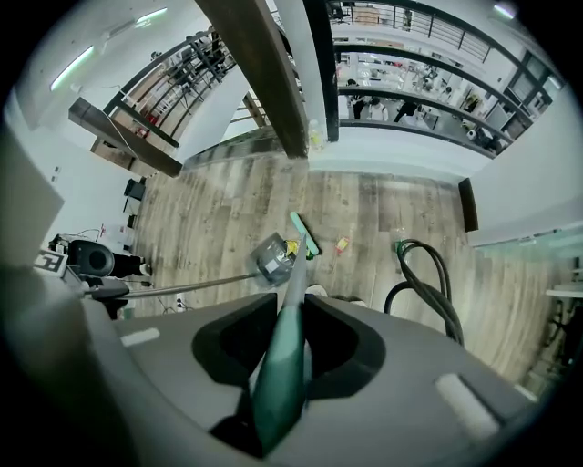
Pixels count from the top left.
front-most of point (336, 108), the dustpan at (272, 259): point (336, 108)
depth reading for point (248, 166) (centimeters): 97
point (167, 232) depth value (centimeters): 113
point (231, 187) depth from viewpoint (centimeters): 97
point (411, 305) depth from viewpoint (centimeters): 53
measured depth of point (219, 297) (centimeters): 82
